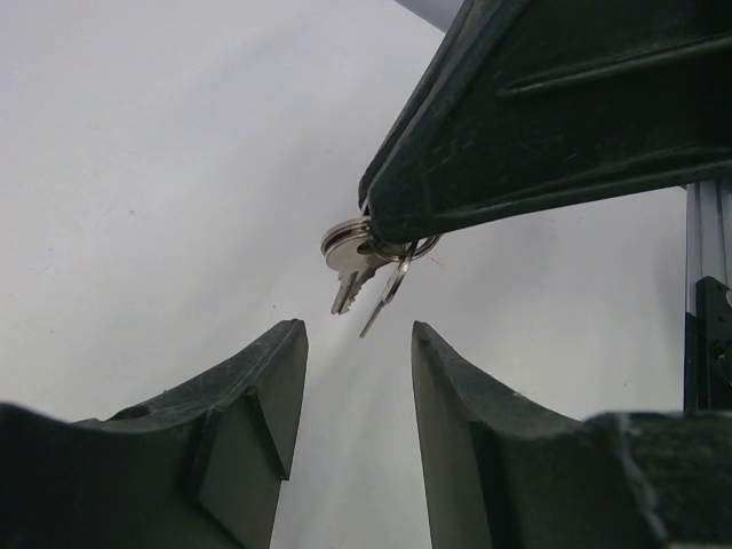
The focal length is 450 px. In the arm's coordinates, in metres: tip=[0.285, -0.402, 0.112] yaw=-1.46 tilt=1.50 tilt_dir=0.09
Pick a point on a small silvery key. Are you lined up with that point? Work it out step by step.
Small silvery key: pixel (355, 252)
Going straight down, the gripper lands at: (357, 327)
Offset right in the picture ≈ -0.018 m
Offset up in the picture ≈ -0.015 m, after correcting for the viewing angle (in raw pixels, the point is above the landing spot)
Picture right, in the arm's axes = (cos(yaw), sin(yaw)) = (cos(-1.46), sin(-1.46)) = (0.111, -0.994)
Picture up, in the arm's axes = (-sin(yaw), cos(yaw)) = (0.994, 0.111)
Move = offset right × picture right + offset up × picture up = -0.018 × (0.111, -0.994) + (-0.015) × (0.994, 0.111) = (-0.017, 0.016) m
Target = tip + move = (0.285, -0.402) + (-0.017, 0.016) = (0.268, -0.386) m
Length of the move = √((-0.017)² + 0.016²) = 0.023 m
Lined up (within 0.02 m)? 0.023 ≥ 0.02, so no
